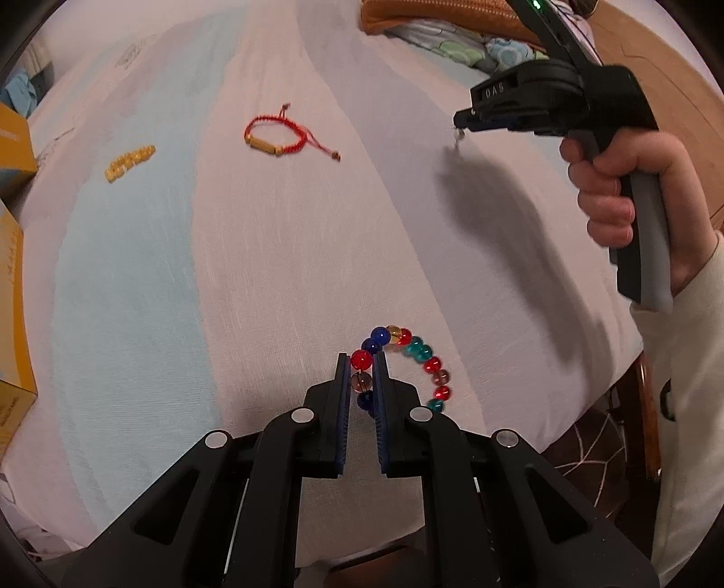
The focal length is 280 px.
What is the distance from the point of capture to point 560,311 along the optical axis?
0.201 meters

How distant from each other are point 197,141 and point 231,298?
183mm

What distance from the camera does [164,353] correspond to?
0.438 feet

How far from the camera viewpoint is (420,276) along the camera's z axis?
7.28 inches

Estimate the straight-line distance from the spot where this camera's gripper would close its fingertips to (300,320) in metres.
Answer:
0.049

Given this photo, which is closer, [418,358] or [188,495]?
[188,495]

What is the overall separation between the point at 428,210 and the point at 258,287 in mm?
142

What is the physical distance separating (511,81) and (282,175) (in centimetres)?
17.8

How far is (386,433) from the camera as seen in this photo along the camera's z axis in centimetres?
7.4

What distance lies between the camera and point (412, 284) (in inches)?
7.13

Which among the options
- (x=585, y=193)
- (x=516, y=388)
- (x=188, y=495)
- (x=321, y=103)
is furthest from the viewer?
(x=321, y=103)

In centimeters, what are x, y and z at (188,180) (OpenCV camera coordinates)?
(-14.2, -9.7, 18.5)

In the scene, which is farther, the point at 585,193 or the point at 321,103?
the point at 321,103

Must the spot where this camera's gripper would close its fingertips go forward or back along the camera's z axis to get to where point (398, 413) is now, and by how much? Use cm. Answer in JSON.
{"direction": "back", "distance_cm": 4.8}

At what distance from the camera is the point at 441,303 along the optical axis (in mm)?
180

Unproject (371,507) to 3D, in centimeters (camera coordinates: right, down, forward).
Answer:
(0.6, 11.5, 12.1)

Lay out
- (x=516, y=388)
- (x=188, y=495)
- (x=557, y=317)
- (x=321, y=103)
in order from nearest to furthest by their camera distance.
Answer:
(x=188, y=495) < (x=516, y=388) < (x=557, y=317) < (x=321, y=103)

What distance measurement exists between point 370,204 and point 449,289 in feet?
0.280

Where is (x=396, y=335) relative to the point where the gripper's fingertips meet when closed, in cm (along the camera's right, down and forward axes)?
(2.1, -1.3, 3.0)

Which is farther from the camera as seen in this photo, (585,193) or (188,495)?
(585,193)

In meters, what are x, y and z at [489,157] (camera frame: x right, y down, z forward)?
(0.153, -0.166, 0.274)

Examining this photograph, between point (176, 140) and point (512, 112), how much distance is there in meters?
0.299

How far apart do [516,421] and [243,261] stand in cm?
21.1

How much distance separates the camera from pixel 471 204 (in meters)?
0.227

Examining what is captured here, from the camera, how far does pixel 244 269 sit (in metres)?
0.163

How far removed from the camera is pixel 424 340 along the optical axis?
16.7 cm

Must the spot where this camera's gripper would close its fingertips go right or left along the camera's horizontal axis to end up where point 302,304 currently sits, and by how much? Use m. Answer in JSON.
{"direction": "left", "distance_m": 0.034}
